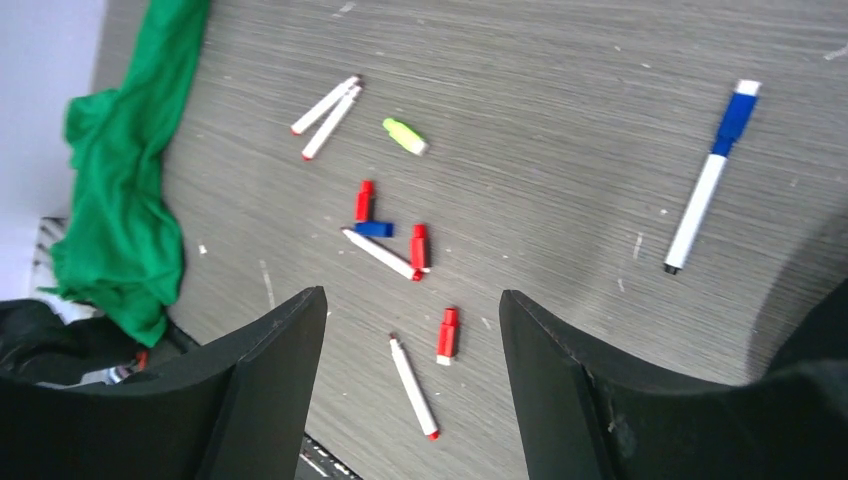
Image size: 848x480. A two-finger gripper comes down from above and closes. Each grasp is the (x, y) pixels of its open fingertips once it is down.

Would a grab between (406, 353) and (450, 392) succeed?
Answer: No

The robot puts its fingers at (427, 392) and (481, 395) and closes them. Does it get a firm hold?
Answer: No

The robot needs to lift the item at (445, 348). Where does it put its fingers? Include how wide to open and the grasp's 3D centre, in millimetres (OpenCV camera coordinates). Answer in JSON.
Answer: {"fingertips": [[431, 332], [470, 338]], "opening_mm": 32, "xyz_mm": [24, 68, 325]}

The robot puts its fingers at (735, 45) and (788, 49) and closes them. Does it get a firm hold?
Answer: No

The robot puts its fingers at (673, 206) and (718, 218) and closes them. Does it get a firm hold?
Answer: Yes

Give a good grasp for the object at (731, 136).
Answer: [[683, 138], [774, 149]]

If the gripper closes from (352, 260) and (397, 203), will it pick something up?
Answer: Yes

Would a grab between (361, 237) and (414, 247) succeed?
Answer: No

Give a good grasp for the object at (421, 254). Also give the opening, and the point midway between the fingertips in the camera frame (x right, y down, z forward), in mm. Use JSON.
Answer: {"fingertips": [[371, 268], [402, 214]], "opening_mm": 52, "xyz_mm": [-26, -3, 353]}

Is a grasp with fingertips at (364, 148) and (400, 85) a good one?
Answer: No

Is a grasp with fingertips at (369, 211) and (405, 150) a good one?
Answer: No

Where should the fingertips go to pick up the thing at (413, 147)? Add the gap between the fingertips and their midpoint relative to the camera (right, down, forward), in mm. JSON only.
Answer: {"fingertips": [[396, 155], [420, 118]], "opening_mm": 35, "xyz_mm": [-8, -86, 343]}

